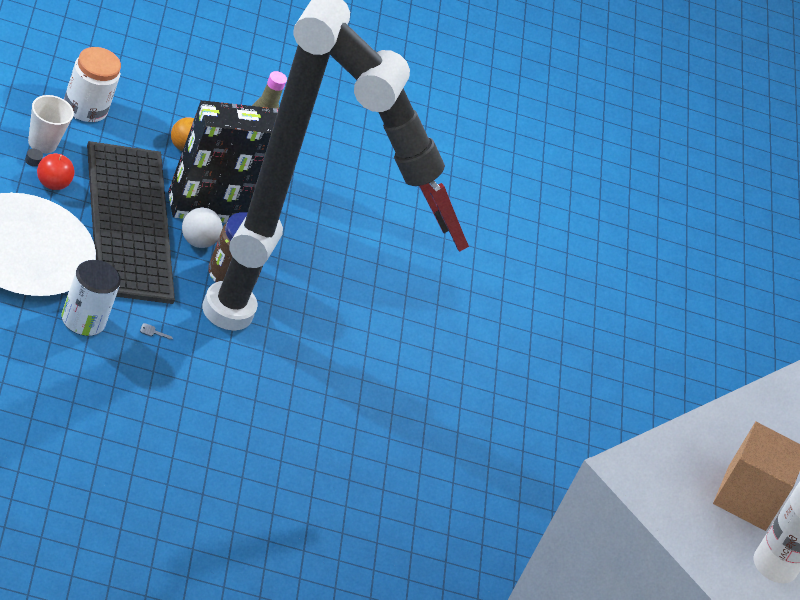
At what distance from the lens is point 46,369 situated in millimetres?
4518

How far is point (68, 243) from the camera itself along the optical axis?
185.78 inches

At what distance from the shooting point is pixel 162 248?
15.643ft

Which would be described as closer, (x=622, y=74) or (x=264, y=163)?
(x=264, y=163)

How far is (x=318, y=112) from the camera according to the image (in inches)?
203.47

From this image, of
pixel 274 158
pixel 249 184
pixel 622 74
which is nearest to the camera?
pixel 274 158

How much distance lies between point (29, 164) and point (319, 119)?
0.593m

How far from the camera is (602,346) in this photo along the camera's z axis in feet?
16.304

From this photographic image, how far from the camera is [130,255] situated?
4.732m

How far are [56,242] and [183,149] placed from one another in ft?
0.920

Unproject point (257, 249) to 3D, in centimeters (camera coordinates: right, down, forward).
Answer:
(-23.1, -8.2, 458.0)

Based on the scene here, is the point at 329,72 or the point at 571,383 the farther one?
the point at 329,72

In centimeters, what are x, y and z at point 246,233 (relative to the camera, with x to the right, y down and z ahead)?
(-24.8, -10.8, 457.3)

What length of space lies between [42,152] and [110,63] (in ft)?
0.647

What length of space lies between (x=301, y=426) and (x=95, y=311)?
38.3cm

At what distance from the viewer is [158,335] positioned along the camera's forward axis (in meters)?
4.647

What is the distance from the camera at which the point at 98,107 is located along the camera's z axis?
492.7cm

